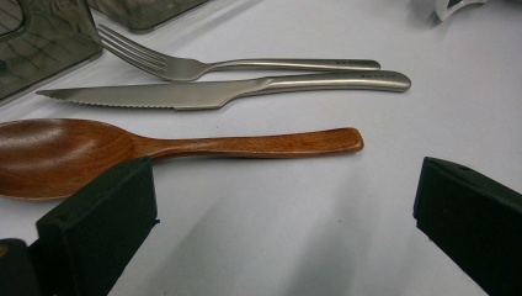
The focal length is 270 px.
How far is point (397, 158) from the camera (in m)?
0.151
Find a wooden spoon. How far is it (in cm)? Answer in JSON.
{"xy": [57, 151], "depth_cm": 11.3}
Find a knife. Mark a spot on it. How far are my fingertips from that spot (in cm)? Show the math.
Where the fingertips would meet: at (285, 163), depth ≈ 11.2 cm
Knife: at (180, 95), depth ≈ 15.5 cm
Ahead = object depth - fingertip depth = 15.5 - 11.2 = 4.3 cm
Right of the fingertips ≈ -5.7 cm
Down from the fingertips ≈ -3.7 cm
Straight-line distance = √(ahead² + right² + down²) = √(4.3² + (-5.7)² + (-3.7)²) = 8.0 cm
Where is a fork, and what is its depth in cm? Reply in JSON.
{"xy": [176, 69], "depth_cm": 17.3}
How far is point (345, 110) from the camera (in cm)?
17.0
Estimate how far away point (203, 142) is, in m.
0.130
